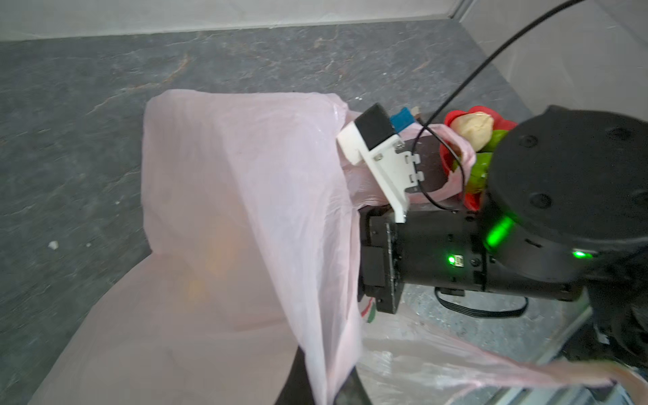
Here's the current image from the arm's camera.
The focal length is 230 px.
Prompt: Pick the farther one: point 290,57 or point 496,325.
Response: point 290,57

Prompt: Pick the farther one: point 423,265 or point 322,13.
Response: point 322,13

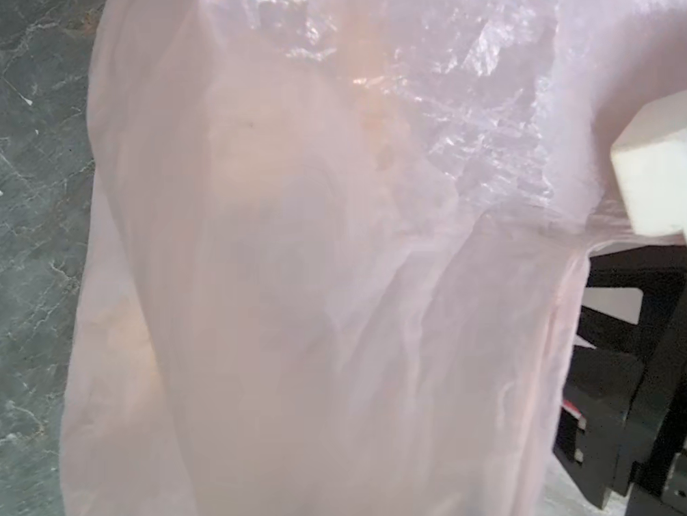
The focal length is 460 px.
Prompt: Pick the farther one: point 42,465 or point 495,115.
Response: point 42,465

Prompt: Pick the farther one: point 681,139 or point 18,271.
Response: point 18,271

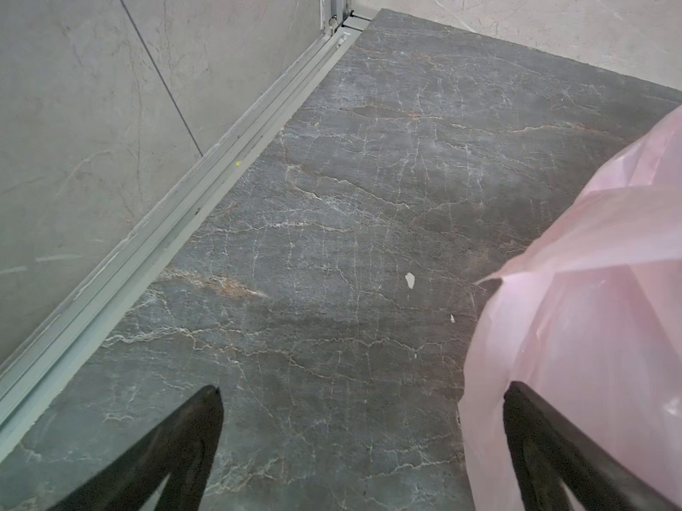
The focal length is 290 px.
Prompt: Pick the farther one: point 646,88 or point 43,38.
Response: point 646,88

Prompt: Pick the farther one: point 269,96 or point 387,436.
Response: point 269,96

